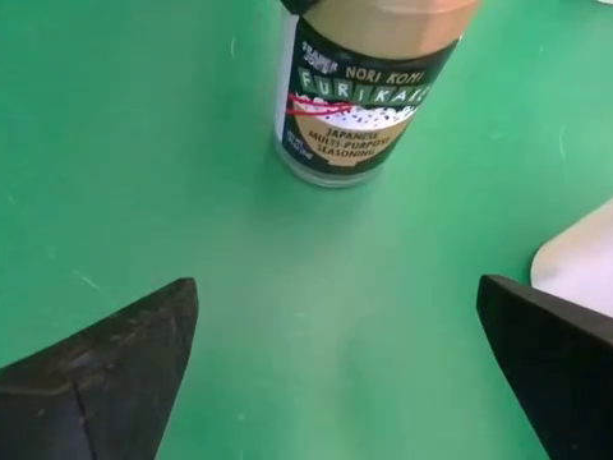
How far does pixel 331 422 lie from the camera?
163 millimetres

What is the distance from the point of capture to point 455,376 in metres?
0.18

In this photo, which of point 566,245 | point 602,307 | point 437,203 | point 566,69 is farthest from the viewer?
point 566,69

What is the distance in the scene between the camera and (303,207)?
194mm

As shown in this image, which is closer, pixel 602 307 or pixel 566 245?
pixel 602 307

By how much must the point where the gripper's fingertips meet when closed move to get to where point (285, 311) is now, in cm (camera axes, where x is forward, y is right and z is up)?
(6.7, -1.6, -1.5)

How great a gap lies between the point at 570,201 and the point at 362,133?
0.13 metres

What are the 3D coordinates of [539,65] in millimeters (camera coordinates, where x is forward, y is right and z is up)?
(247, 136, 96)

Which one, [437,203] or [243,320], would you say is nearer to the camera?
[243,320]

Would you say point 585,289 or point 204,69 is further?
point 204,69

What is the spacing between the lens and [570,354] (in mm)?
77

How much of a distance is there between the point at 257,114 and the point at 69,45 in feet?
0.34

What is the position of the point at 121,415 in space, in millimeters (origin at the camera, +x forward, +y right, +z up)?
(72, -32, -33)

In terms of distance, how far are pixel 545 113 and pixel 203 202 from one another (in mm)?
192

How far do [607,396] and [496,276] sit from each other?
0.04m

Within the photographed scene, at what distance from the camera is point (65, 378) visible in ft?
0.19

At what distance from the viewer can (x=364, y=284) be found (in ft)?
0.61

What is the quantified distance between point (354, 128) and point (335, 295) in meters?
0.07

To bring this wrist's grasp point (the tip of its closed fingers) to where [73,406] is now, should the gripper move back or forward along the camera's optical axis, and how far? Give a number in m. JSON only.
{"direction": "back", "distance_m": 0.051}

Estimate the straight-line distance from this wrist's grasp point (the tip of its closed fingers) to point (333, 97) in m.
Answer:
0.07

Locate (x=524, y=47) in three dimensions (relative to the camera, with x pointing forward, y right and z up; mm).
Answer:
(251, 129, 108)

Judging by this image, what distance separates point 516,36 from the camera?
0.25 metres

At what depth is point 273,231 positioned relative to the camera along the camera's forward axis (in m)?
0.19

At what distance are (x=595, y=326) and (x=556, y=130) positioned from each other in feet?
0.62

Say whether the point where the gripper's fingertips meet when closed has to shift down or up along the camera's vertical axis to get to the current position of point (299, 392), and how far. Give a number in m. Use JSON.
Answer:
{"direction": "down", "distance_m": 0.045}

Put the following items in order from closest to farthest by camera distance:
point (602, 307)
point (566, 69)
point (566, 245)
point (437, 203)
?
point (602, 307) → point (566, 245) → point (437, 203) → point (566, 69)

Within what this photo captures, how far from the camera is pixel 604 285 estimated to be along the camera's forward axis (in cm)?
15.0
